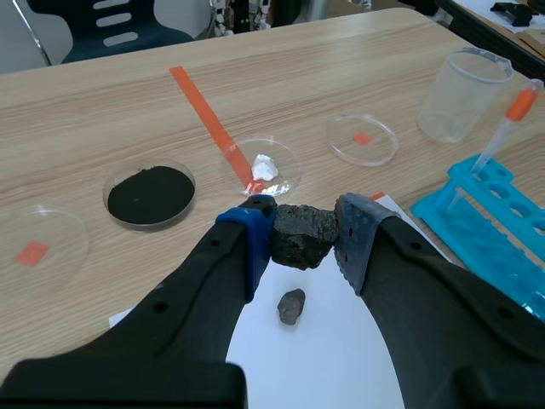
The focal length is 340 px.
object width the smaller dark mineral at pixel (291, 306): 1.9 centimeters
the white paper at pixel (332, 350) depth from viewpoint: 26.2 centimeters
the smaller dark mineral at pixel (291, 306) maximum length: 3.0 centimeters
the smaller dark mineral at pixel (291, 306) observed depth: 26.2 centimeters
